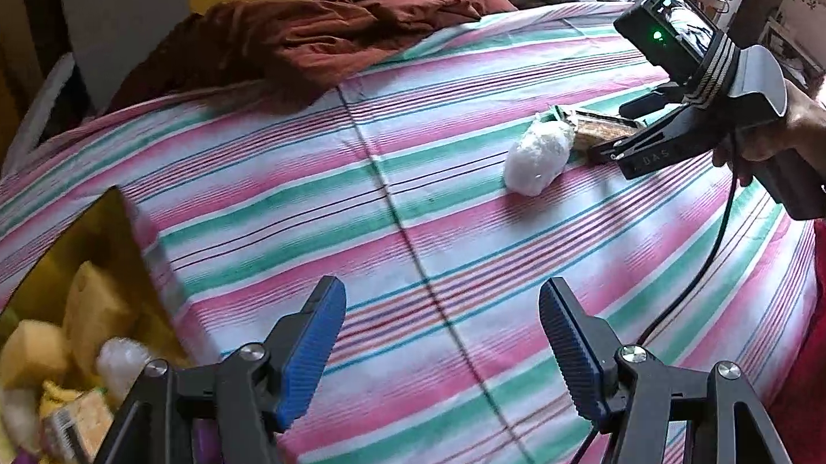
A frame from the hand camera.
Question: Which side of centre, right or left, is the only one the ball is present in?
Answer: Right

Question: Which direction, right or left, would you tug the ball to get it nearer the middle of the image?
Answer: Left

